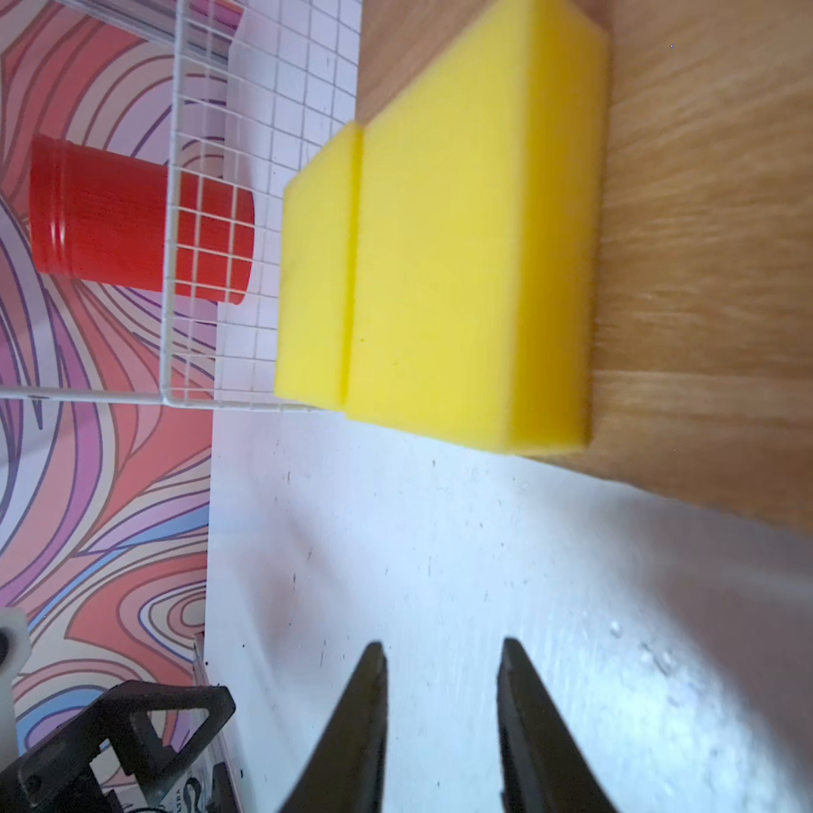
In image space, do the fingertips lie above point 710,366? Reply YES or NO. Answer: NO.
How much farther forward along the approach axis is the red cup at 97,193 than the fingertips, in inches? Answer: 12.5 inches.
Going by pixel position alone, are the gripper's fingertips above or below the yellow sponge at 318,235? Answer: Below.
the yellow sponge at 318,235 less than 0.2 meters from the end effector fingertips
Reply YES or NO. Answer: YES.
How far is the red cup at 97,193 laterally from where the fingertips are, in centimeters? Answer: 25.2 centimeters left.
